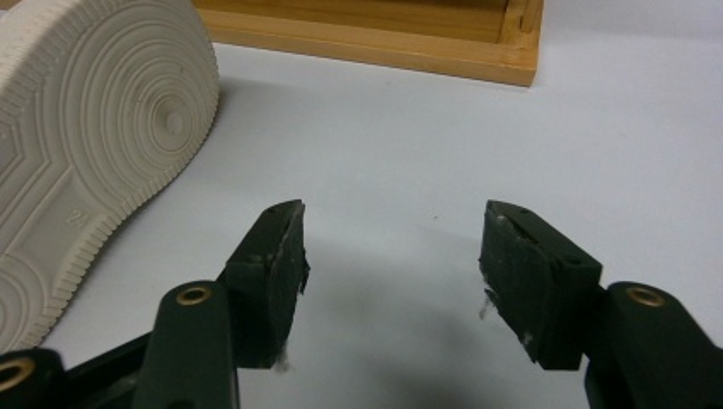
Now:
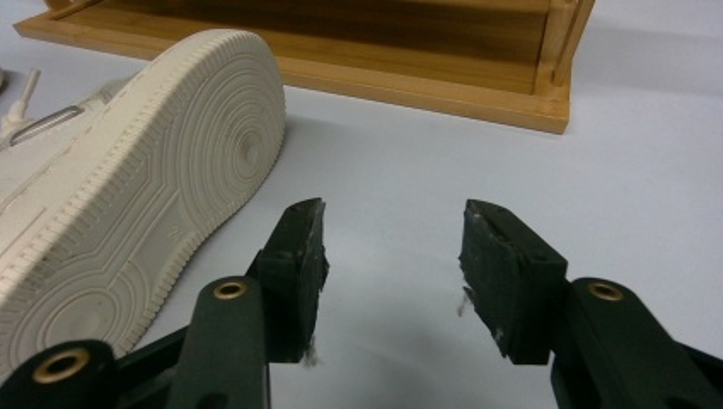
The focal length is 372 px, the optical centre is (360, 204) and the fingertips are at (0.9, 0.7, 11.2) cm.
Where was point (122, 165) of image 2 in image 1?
out of view
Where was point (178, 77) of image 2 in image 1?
[43, 26]
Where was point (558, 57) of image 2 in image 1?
[526, 1]
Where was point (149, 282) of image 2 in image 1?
[45, 275]
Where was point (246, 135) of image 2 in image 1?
[162, 100]
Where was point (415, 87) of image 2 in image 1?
[367, 40]
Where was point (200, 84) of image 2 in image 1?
[80, 35]
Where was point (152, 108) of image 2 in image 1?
[9, 65]
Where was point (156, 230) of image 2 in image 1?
[45, 216]
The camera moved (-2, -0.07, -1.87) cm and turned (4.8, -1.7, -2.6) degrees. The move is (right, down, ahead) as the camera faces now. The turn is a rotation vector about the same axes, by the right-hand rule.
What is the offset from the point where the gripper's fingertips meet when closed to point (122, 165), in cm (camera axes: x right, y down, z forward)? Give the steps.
Same point in image 1: out of view, so can't triangulate
Depth ~ 11.6 cm
Right of the camera = (x - centre x) * depth / focal length = (122 - 360) * 11.6 / 372 = -7.4 cm
Down from the camera = (y - centre y) * depth / focal length = (165 - 204) * 11.6 / 372 = -1.2 cm
From the fingertips = (right, down, depth) - fingertips = (-7.4, -1.2, 11.6) - (0.9, 0.7, 11.2) = (-8.3, -1.9, 0.4) cm
If I closed now, would that point be between the fingertips? no
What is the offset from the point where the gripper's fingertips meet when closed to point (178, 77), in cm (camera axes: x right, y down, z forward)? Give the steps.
Same point in image 1: (43, 26)
Lens distortion: small
Without the rotation = (43, 26) rotated by (-4.8, 1.7, 2.6) degrees = (80, 54)
Disparity in x = 80 - 178 = -98 px
Pixels from centre = 80 - 360 = -280 px
Depth = (focal length * move right - pixels from centre * move ahead) / disparity = (372 * (-2) - (-280) * (-1.87)) / (-98) = (-744 - 523.6) / (-98) = -1267.6 / (-98) = 12.9 cm
Right of the camera = (x - centre x) * depth / focal length = (178 - 360) * 12.9 / 372 = -6.3 cm
Down from the camera = (y - centre y) * depth / focal length = (77 - 204) * 12.9 / 372 = -4.4 cm
From the fingertips = (right, down, depth) - fingertips = (-6.3, -4.4, 12.9) - (0.9, 0.7, 11.2) = (-7.2, -5.1, 1.7) cm
If I closed now, would that point be between the fingertips? no
